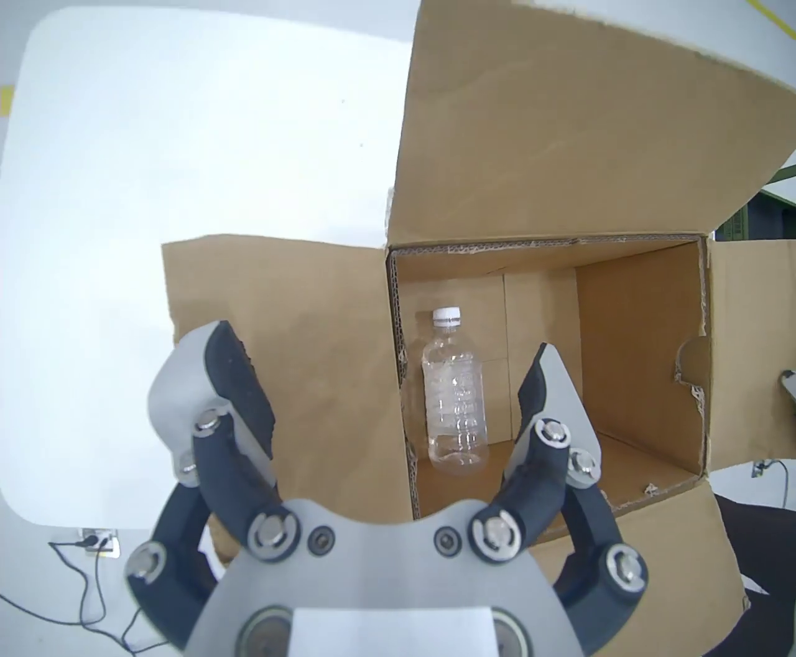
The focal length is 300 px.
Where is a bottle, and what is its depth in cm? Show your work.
Location: (451, 366)
Endpoints: (447, 307), (460, 474)
Apparent size = √((460 − 447)² + (474 − 307)²) = 168 px
True size ≈ 18.1 cm
Distance from the camera = focal length × true size / apparent size = 300 × 18.1 / 168 = 32.3 cm
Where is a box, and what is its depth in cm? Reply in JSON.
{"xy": [570, 158], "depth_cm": 16.2}
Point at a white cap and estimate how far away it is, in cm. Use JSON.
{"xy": [449, 315], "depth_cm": 32.6}
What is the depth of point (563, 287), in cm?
40.2
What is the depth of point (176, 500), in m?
0.08
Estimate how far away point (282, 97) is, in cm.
32.4
